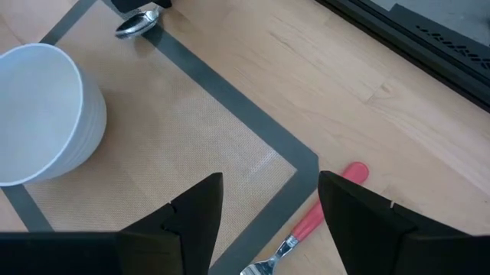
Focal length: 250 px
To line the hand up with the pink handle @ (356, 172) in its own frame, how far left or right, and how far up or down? right by 9.6 cm, down by 5.9 cm
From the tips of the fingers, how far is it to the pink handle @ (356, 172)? 16.3 cm
